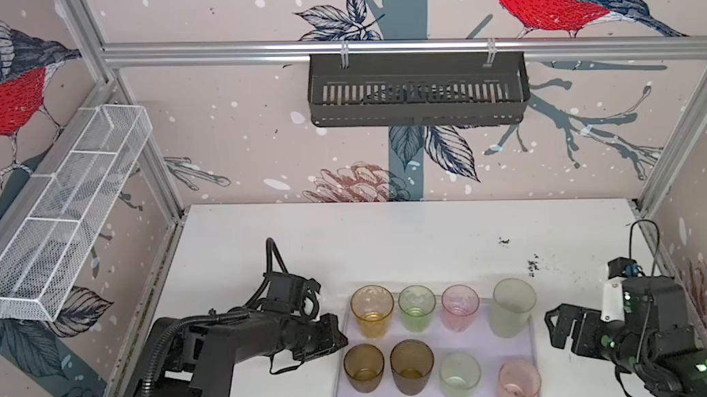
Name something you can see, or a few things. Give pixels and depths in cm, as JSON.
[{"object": "pale green frosted glass", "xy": [510, 299], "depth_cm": 93.1}]
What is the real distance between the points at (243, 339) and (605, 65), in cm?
86.9
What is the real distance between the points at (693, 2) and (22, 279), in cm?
119.3
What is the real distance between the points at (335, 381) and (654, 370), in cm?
55.5
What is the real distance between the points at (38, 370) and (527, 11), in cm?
105.2
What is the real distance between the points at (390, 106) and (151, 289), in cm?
68.4
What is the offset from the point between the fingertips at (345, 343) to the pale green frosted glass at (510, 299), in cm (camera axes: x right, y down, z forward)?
31.5, -9.3, -5.2
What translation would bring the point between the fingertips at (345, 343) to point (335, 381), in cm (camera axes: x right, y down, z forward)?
-1.4, 6.0, -5.8
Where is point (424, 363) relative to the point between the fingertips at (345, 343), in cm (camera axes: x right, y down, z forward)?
14.8, 1.2, -11.8
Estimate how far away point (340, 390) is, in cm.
91.6
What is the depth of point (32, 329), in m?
0.793
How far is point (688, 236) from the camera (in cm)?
110.0
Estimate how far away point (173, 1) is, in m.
0.895
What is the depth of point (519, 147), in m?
1.157
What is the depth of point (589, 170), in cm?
120.1
